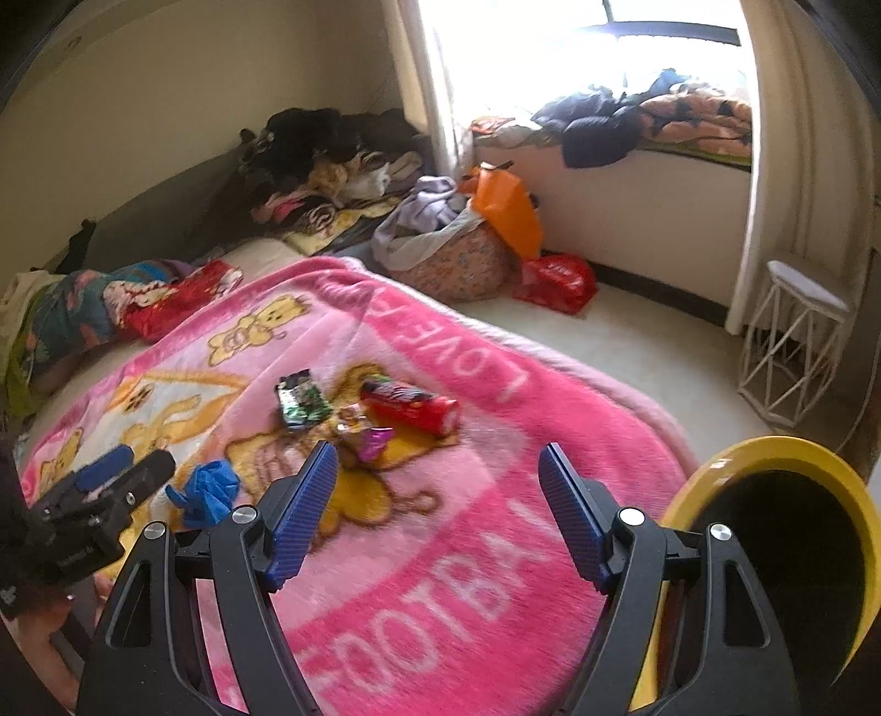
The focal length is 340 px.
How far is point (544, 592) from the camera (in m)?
0.160
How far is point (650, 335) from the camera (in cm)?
109.9
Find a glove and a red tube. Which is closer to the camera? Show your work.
Glove: pixel (207, 490), depth: about 21.8 cm
Red tube: pixel (411, 411), depth: about 28.5 cm
Comparison: 21.8 < 28.5
Closer: glove
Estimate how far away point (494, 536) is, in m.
0.199
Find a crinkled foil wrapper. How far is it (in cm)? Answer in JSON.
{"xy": [374, 446], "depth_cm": 24.3}
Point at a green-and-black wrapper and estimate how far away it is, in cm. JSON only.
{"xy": [303, 405], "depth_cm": 32.7}
